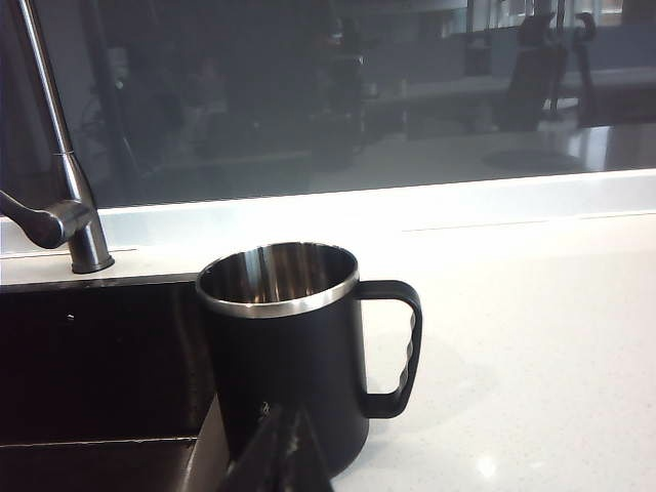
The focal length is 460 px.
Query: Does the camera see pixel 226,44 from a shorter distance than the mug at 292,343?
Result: No.
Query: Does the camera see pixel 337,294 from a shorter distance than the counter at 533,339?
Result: Yes.
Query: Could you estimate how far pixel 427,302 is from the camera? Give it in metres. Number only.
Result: 0.423
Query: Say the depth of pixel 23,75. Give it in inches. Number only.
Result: 22.7
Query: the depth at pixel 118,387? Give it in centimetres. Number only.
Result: 52.7
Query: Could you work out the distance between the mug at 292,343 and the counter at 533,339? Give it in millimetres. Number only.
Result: 228
